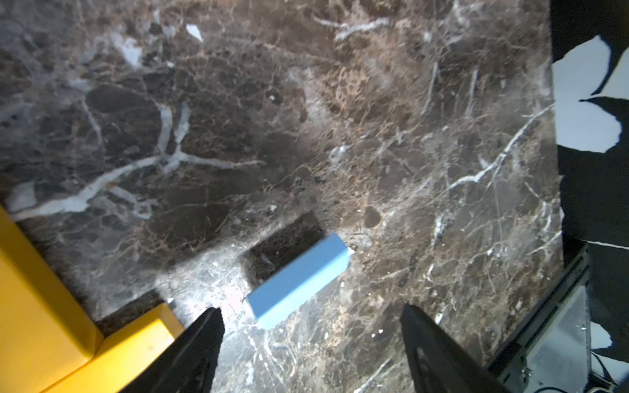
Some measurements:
Measured at the fingertips, my distance to the light-blue block at (299, 279) is 1 inch.
Measured at the fingertips, my distance to the yellow bar at (136, 336) is 3 inches.
